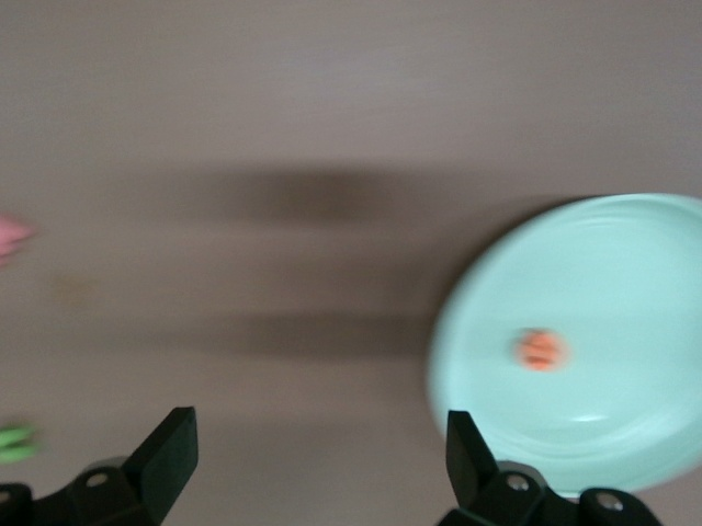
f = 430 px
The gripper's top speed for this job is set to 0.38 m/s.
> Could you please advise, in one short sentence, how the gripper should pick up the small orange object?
Please lower the open fingers around it slowly and close them gently, taking care not to knock what it rests on.
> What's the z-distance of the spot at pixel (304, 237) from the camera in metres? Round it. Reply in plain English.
Around 0.25 m.
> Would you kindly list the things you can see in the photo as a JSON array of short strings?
["turquoise plate", "small orange object", "pink object at the left edge", "green object at the left edge", "black gripper fingers"]
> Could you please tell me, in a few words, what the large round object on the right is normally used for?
Serving or holding food
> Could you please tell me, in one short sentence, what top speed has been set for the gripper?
The gripper's top speed is set to 0.38 m/s.
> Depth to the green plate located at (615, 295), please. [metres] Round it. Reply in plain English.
It's 0.25 m away.
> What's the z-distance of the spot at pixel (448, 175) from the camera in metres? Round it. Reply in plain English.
0.24 m from the camera.
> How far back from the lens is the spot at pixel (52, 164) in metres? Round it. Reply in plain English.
The camera is 0.24 m from the spot at pixel (52, 164).
